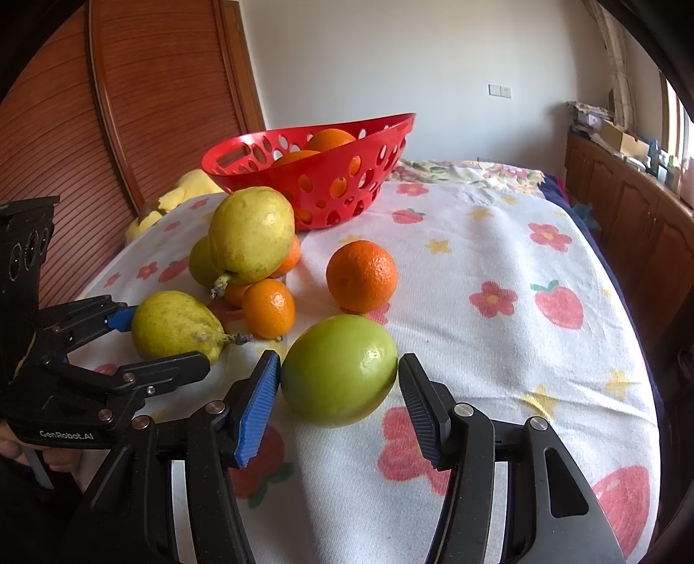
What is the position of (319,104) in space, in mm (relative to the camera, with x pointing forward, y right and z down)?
(1768, -168, -1459)

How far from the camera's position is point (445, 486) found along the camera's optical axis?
0.088 m

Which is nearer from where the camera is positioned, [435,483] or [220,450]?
[220,450]

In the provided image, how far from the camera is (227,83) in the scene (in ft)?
3.021

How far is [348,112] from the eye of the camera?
1.755 meters

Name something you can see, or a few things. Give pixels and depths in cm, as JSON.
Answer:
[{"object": "larger orange", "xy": [362, 275], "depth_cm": 15.4}, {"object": "round green fruit", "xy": [341, 369], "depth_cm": 10.1}]

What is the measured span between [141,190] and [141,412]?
0.903m

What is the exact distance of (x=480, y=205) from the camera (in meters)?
0.268

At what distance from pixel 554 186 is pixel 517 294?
4.010 ft

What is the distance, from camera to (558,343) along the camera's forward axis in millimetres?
127

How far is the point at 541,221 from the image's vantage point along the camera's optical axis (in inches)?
9.16

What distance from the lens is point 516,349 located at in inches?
5.25

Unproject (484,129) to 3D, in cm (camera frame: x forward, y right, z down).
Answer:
(148.6, 105.0, -114.4)

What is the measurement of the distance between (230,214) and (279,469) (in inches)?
5.52

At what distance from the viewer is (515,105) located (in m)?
1.247

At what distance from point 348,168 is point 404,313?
119 mm
